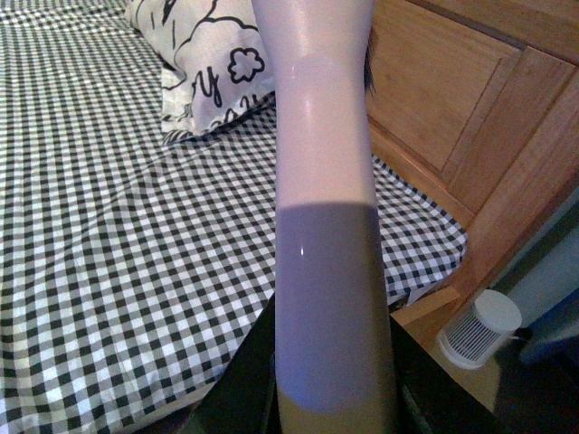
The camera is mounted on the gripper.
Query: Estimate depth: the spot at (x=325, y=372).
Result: Looks like 67 mm.
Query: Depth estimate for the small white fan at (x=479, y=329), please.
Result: Somewhere near 790 mm.
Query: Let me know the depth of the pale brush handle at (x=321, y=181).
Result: It's about 79 mm away.
